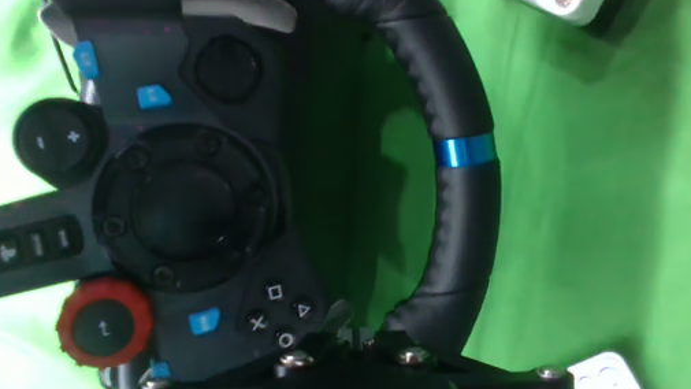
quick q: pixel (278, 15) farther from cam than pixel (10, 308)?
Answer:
No.
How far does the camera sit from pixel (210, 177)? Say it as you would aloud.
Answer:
Twenty-five centimetres.
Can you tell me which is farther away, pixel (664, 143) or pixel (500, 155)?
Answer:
Pixel (500, 155).
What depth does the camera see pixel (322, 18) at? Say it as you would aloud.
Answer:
Thirty-two centimetres.
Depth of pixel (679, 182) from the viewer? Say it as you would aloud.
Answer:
Thirty centimetres.
